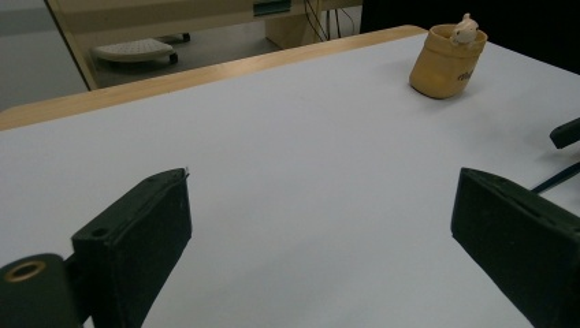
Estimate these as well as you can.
Farther one, the cup near 449,63 or point 546,295?
Answer:
The farther one is the cup near 449,63.
Farther one, point 316,26 or point 56,86?
Answer:
The farther one is point 316,26.
Farther one, point 69,174 or point 282,64?
Answer:
The farther one is point 282,64.
Farther one, point 208,291 or point 155,260?
Answer:
The farther one is point 208,291.
Distance of point 155,260 relative to point 546,295? I need it in millimeters. No need to be exact.
Answer:
About 89 mm, straight-line.
In three-dimensional space, how far apart are the cup near 449,63 and point 282,64? I need it in millimeters. No need to be exact.
Answer:
Around 258 mm, point to point.
